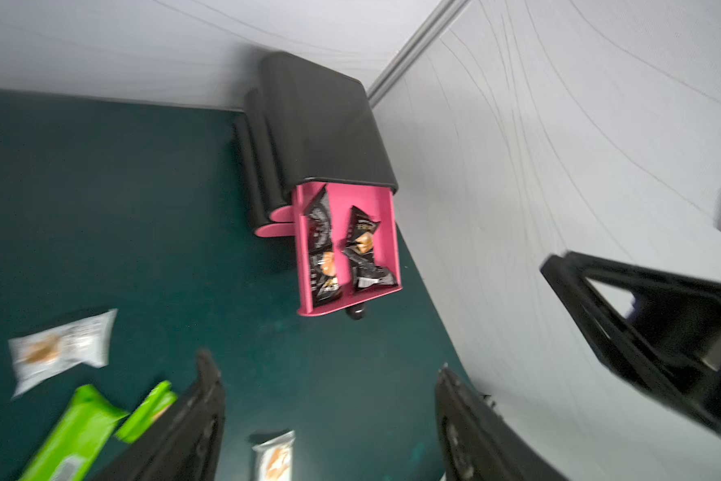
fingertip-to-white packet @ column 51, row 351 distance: 32.8cm
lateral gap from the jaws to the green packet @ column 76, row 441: left 23.9cm
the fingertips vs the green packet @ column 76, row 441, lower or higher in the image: higher
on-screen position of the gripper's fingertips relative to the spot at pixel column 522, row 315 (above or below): below
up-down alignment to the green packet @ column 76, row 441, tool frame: down 19.5cm
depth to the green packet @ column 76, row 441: 25.7cm
